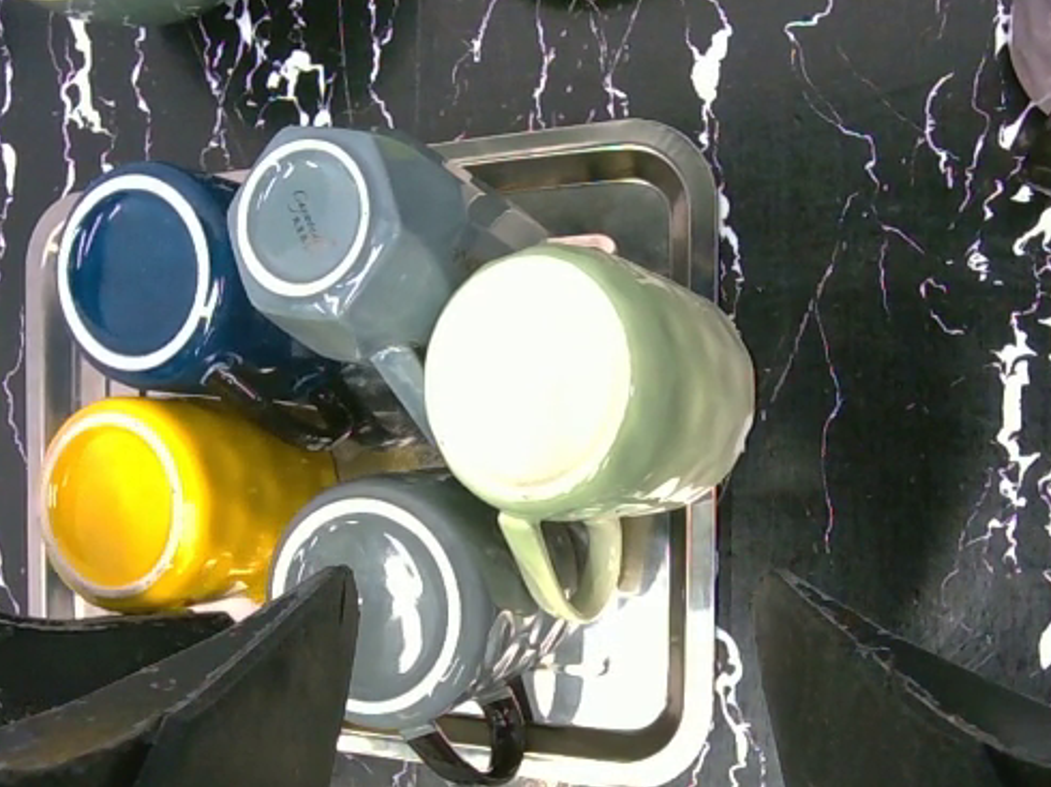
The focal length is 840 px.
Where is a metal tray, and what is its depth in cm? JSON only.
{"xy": [625, 693], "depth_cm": 33.6}
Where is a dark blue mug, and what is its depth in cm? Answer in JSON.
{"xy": [157, 309], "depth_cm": 30.0}
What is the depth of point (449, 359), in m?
0.258
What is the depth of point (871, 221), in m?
0.304
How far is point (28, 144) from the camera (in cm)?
43.5
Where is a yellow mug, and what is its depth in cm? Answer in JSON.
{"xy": [166, 500], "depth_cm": 29.8}
